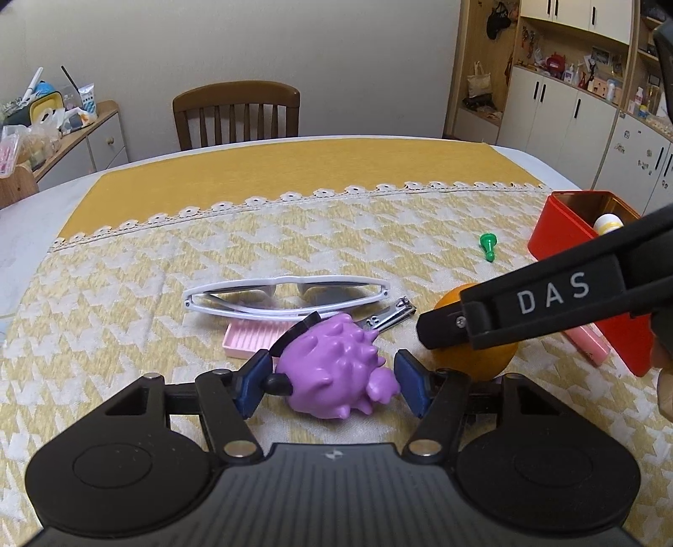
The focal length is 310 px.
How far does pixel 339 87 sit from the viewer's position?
1003 millimetres

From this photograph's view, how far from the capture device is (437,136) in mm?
1247

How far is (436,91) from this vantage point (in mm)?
1095

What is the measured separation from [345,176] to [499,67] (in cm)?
301.2

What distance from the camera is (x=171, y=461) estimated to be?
5.1 centimetres

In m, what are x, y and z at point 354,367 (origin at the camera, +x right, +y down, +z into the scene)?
(0.009, 0.036, 0.126)

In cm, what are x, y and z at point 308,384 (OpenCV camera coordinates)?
(-1.0, 4.2, 12.1)

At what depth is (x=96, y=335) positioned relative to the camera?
0.178m

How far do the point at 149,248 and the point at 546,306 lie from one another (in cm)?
28.8

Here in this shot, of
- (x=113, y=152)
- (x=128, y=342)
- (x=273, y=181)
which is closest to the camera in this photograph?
(x=128, y=342)

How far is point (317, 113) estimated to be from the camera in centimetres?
105.5

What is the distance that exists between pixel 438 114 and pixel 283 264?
126.8 cm

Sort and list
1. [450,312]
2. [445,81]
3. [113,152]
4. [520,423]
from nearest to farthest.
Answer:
[520,423], [450,312], [113,152], [445,81]

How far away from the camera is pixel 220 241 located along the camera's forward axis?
10.22 inches

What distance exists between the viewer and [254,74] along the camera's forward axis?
888 millimetres

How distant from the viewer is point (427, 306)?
215 mm

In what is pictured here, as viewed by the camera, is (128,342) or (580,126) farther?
(580,126)

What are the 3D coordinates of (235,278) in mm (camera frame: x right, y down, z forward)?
(-73, -1, 228)

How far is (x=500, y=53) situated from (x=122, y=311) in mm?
3300

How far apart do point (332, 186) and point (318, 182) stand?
19 millimetres

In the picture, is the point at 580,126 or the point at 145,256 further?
the point at 580,126

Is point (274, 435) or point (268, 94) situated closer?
point (274, 435)

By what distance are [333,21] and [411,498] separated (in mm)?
1211
